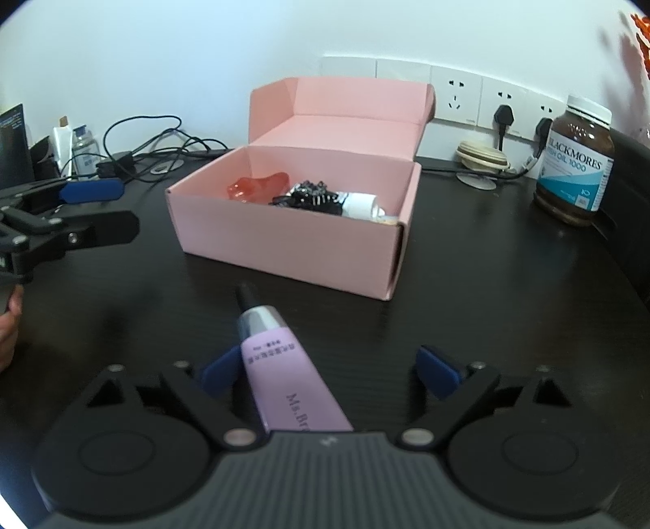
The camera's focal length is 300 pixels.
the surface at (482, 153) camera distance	37 centimeters
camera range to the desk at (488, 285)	21 centimeters
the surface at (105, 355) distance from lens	15 centimeters
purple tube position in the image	(284, 374)
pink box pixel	(284, 240)
